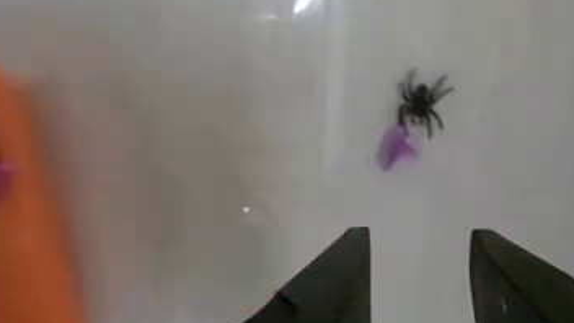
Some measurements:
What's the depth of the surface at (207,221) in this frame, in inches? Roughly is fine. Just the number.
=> 10
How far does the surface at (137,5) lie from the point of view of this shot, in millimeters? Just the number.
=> 229
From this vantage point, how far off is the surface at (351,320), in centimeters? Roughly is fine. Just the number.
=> 7
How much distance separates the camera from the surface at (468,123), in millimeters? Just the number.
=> 266
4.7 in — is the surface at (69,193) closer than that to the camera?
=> no
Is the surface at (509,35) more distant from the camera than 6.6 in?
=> yes
